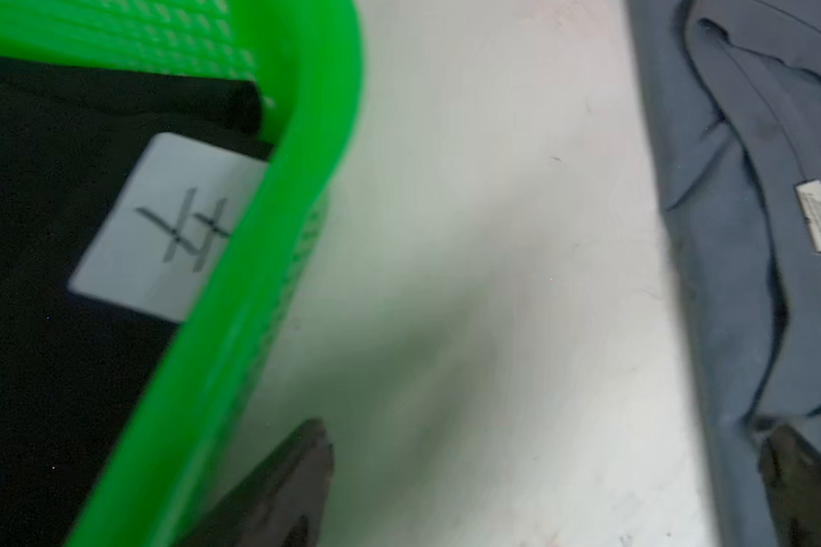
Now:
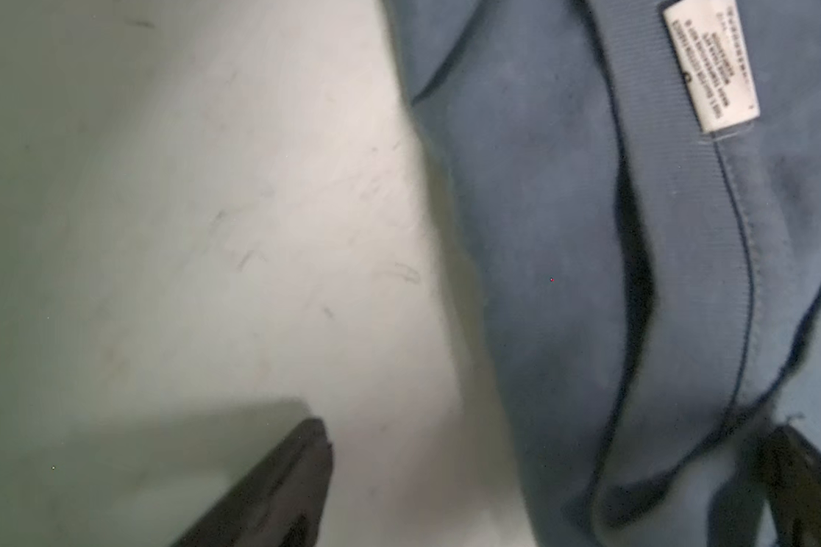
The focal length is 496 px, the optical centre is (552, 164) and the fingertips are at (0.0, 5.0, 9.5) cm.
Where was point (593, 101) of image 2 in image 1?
[758, 223]
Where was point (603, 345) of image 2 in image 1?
[759, 339]
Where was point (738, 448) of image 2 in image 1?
out of view
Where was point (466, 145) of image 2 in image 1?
[694, 231]
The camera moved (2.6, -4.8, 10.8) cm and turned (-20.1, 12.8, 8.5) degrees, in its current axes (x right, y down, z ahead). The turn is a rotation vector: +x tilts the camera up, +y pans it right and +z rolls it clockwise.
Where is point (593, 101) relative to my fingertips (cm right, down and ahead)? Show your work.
Match in image 1: (758, 223)
Lens distortion: small, but non-square pixels can throw off triangulation
Depth: about 9.9 cm
Right of the camera = (x - centre x) * depth / focal length = (593 - 552) * 9.9 / 496 = 0.8 cm
Down from the camera = (y - centre y) * depth / focal length = (101 - 164) * 9.9 / 496 = -1.3 cm
From the fingertips = (right, down, depth) - fingertips = (0.8, -1.3, 9.9) - (0.0, 5.0, 9.5) = (0.8, -6.3, 0.4) cm
Between the fingers? no
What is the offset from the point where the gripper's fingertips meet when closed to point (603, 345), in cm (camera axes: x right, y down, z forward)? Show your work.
Match in image 1: (759, 339)
Lens distortion: small
With the camera's turn undone = (759, 339) rotated by (20.1, -12.8, -8.5) degrees = (640, 132)
Shift in y = 132 - 345 = -213 px
Pixels from centre = 132 - 164 = -32 px
Depth = (focal length * move down - pixels from centre * move ahead) / shift = (496 * (-4.8) - (-32) * 10.8) / (-213) = (-2380.8 - (-345.6)) / (-213) = -2035.2 / (-213) = 9.6 cm
Right of the camera: about 1.0 cm
Down from the camera: about 3.3 cm
From the fingertips = (right, down, depth) - fingertips = (1.0, 3.3, 9.6) - (0.0, 5.0, 9.5) = (1.0, -1.7, 0.1) cm
Between the fingers? maybe
